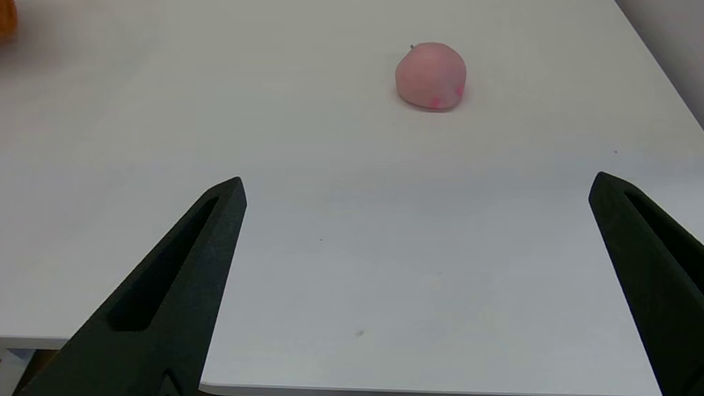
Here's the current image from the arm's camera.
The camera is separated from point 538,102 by 41.6 cm.
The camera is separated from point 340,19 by 54.3 cm.
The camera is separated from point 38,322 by 27.9 cm.
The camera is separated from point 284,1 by 58.4 cm.
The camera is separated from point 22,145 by 39.9 cm.
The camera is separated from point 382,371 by 24.7 cm.
